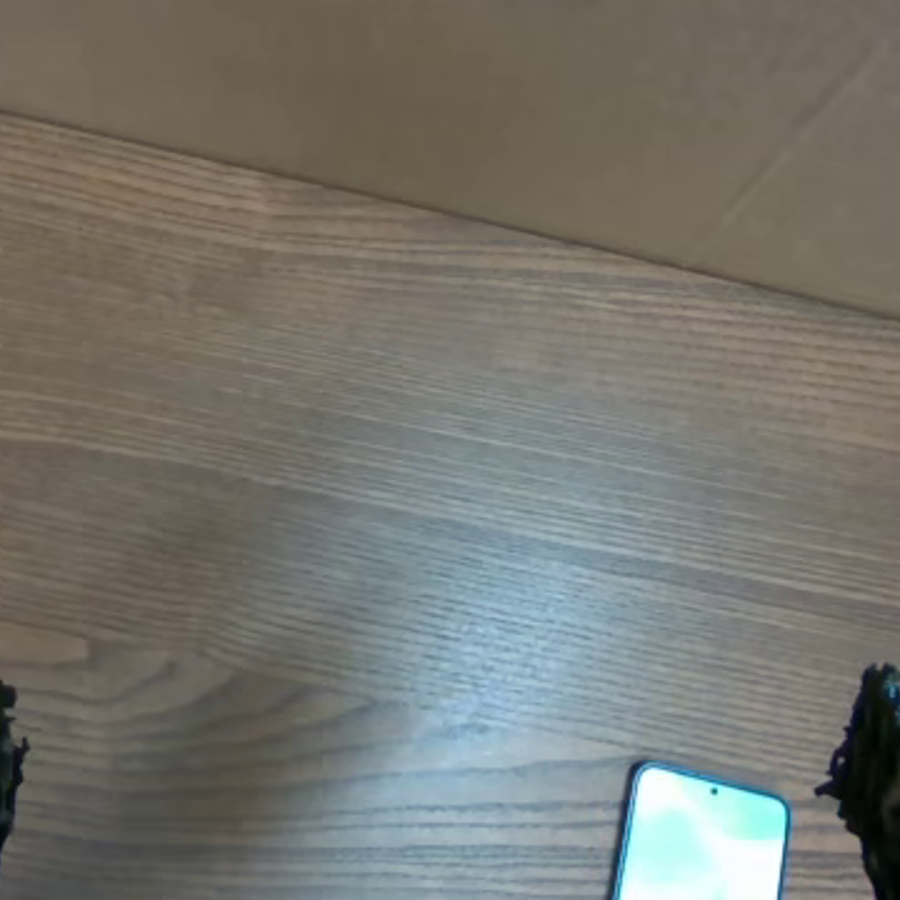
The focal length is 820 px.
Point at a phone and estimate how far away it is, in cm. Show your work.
Pixel: (706, 826)
Opposite edges: (622, 829), (783, 851)
Apparent size = sqrt((783 - 622)^2 + (851 - 829)^2) = 162 px
Physical size ≈ 7.6 cm
Depth = focal length * physical size / apparent size = 820 * 7.6 / 162 = 38.5 cm
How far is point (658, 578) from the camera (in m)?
0.405
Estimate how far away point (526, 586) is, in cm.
39.8
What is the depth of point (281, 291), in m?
0.423
